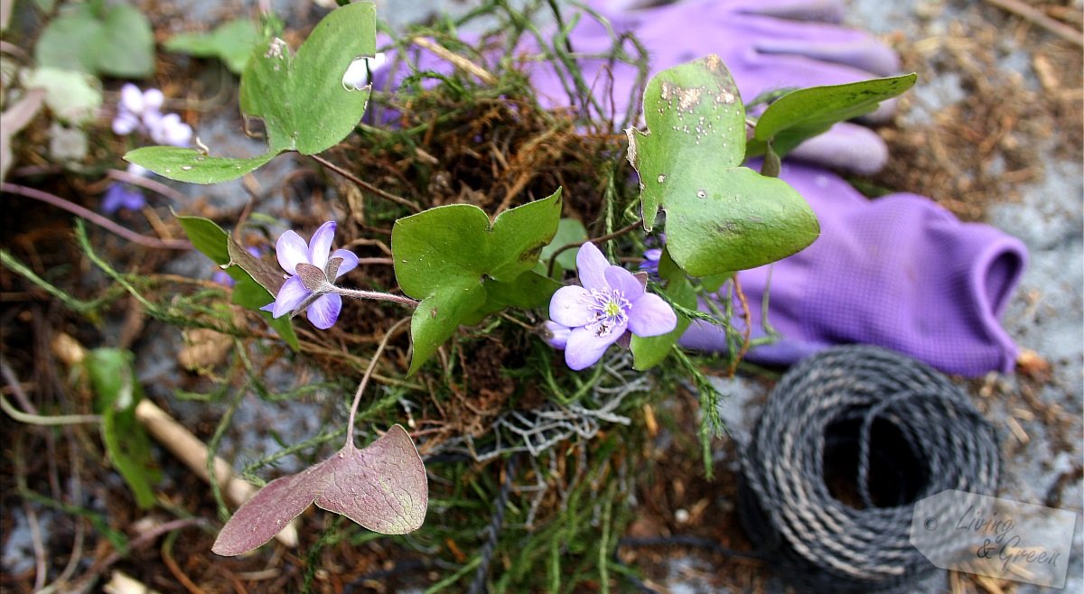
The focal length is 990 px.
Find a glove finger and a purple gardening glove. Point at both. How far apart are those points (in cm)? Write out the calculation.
Glove finger: at (838, 51), depth ≈ 44.9 cm
Purple gardening glove: at (885, 283), depth ≈ 40.8 cm
Offset across the image ≈ 10.6 cm
Depth offset = 44.9 - 40.8 = 4.1 cm
Straight-line distance = √(offset across the image² + depth offset²) = √(10.6² + 4.1²) = 11.4 cm
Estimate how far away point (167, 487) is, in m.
0.401
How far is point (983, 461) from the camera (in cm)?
36.0
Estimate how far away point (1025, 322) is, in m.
0.435
